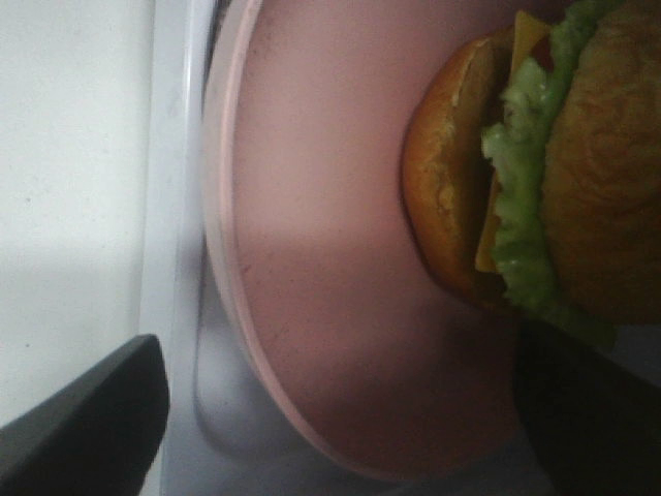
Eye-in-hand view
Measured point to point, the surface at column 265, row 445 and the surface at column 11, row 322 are 88 mm apart.
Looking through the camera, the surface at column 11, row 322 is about 151 mm away.
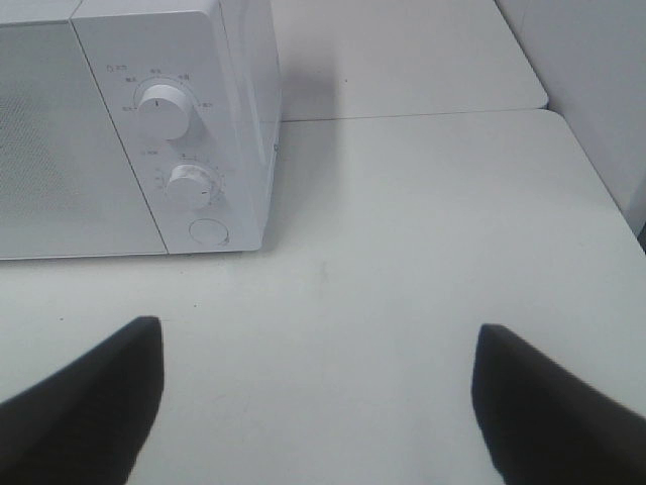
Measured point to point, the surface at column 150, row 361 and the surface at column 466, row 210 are 439 mm apart.
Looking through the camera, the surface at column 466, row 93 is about 640 mm away.
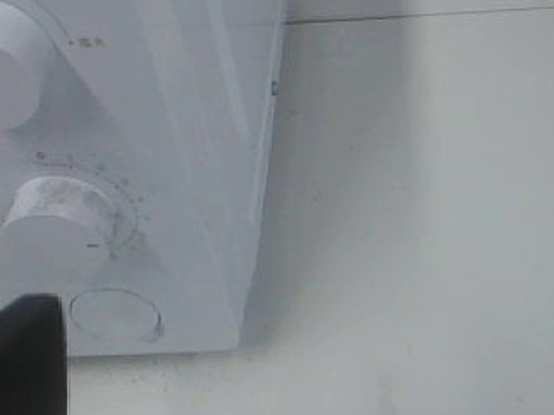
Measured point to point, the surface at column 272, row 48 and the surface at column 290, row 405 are 188 mm apart.
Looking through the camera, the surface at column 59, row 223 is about 295 mm away.
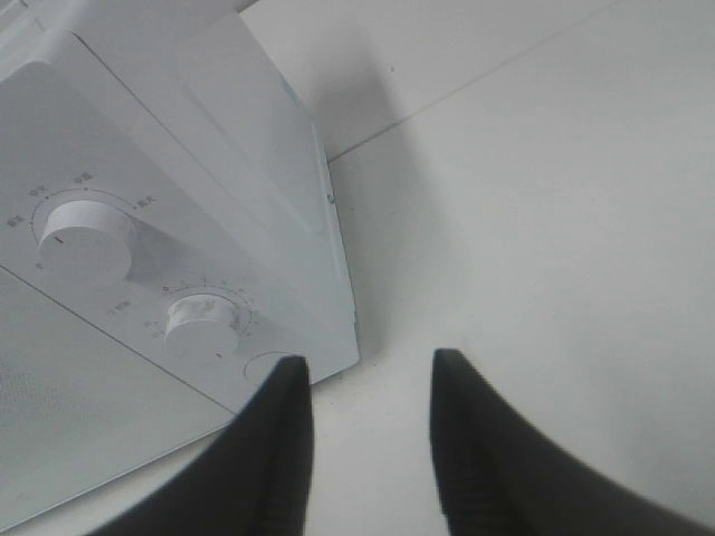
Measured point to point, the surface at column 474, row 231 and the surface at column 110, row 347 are 236 mm apart.
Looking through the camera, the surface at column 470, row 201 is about 402 mm away.
